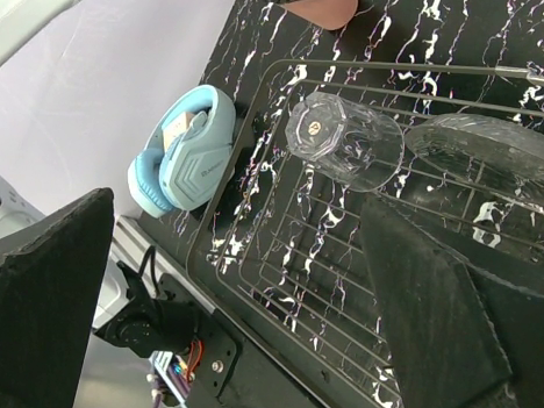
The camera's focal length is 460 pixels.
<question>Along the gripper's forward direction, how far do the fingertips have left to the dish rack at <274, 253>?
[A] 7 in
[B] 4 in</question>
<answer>A</answer>
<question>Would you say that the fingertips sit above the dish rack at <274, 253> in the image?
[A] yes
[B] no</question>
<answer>A</answer>
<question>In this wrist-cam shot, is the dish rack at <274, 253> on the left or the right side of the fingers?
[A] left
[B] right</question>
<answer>B</answer>
